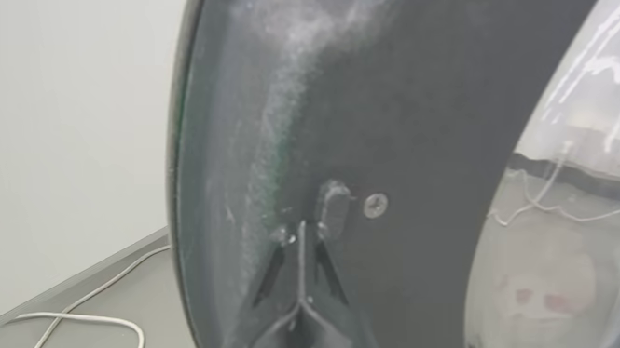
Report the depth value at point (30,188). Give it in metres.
around 0.79 metres
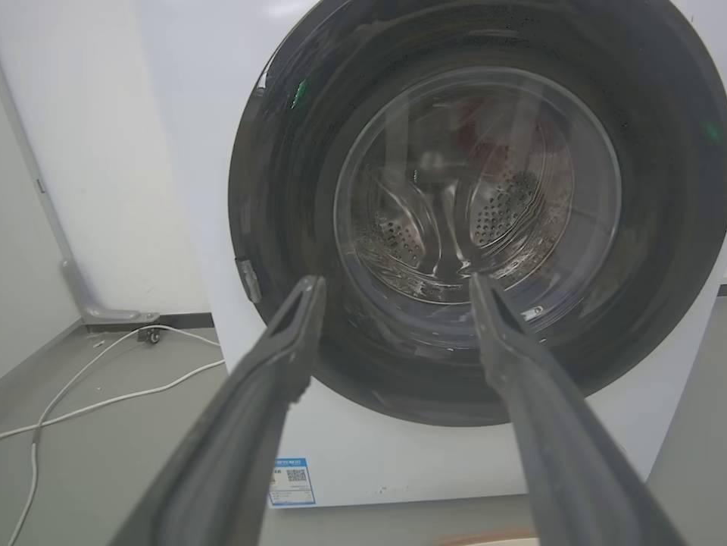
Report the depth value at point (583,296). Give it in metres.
around 0.41 metres
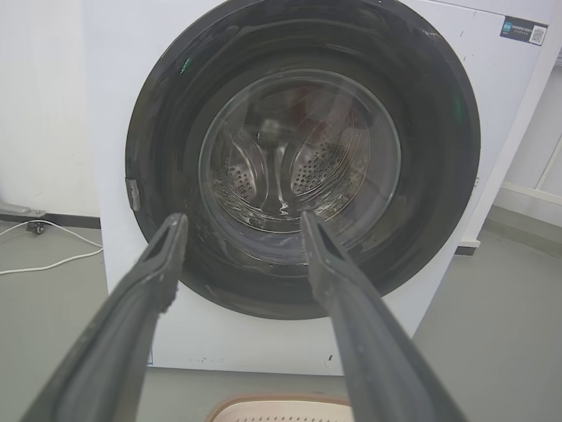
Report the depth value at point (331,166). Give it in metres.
around 0.49 metres
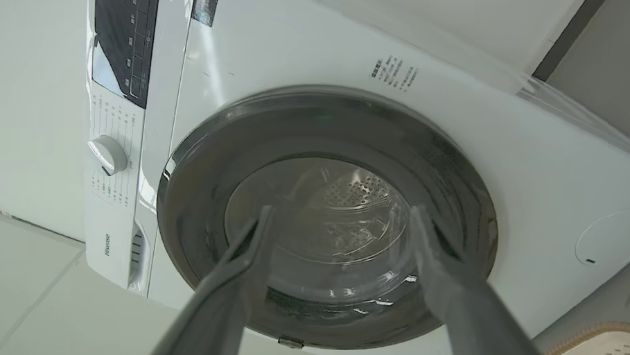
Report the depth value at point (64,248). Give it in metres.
around 1.40 metres
